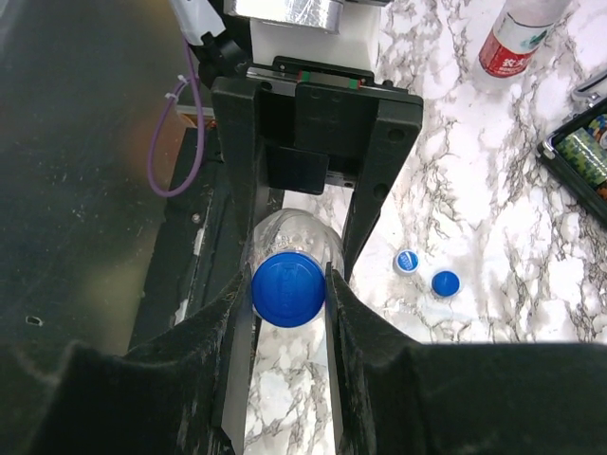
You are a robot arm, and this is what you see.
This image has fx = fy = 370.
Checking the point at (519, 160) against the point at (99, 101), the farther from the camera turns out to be the point at (99, 101).
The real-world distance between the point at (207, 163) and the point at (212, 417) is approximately 19 inches.
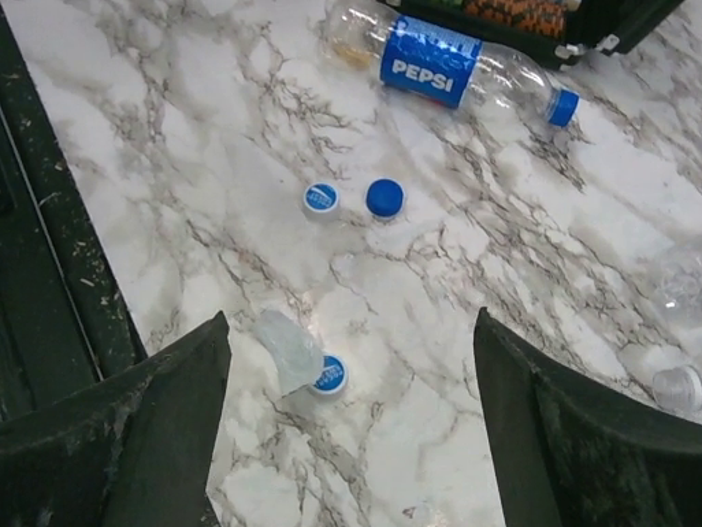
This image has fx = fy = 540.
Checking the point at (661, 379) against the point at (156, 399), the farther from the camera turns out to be the point at (661, 379).
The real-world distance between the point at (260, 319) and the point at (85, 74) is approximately 12 inches.
